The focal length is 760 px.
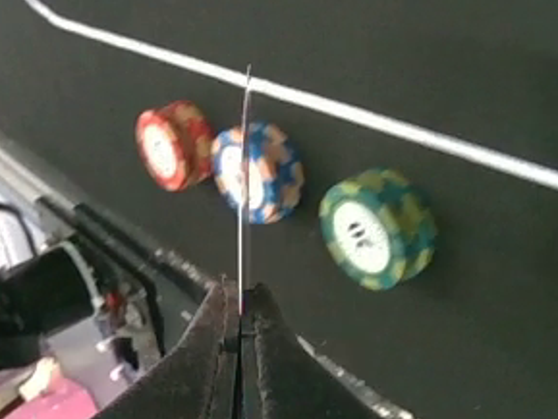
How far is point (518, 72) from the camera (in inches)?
8.05

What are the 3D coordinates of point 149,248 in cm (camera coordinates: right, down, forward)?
(-8.7, 2.6, 50.6)

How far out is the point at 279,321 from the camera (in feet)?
0.395

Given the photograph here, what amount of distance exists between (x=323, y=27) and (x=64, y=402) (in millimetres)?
670

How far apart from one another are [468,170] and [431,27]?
4.5 cm

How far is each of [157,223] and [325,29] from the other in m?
0.227

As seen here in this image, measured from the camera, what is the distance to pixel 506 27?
201 millimetres

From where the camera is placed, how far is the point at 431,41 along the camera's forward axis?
0.735 ft

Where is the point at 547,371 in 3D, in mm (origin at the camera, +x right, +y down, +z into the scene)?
(84, 51, 242)

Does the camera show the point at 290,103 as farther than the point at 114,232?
No

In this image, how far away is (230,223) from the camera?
0.377 meters

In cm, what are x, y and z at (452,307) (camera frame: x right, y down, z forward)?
(6.0, 3.4, 26.6)

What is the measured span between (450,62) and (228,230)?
186 millimetres

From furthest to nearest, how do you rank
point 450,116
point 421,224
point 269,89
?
point 269,89 > point 421,224 > point 450,116

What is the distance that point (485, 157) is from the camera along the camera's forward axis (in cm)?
22.6

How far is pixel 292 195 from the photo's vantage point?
30.9 centimetres

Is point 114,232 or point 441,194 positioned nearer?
point 441,194

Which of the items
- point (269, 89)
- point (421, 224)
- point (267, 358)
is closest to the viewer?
point (267, 358)

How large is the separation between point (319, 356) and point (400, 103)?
156 millimetres

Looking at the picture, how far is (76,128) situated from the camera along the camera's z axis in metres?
0.507

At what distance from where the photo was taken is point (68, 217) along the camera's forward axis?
61.9cm

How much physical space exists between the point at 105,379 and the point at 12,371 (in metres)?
0.178

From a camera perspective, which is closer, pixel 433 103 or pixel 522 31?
pixel 522 31
